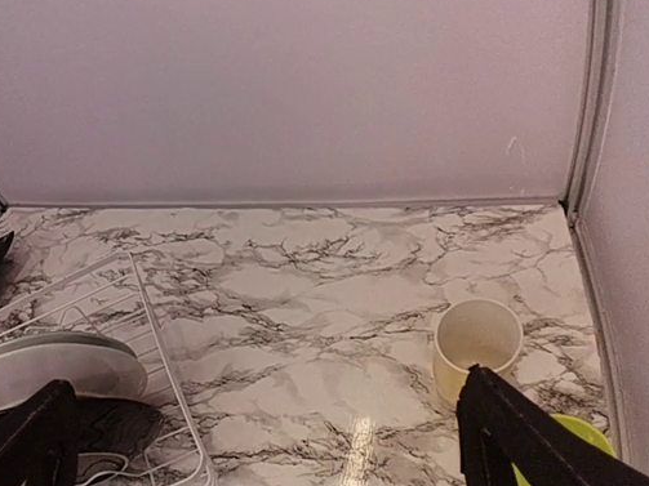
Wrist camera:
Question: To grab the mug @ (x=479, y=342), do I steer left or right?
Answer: right

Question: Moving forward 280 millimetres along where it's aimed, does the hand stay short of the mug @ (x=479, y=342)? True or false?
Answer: False

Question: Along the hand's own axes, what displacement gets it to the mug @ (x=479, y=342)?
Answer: 215 millimetres right / 220 millimetres down / 214 millimetres forward

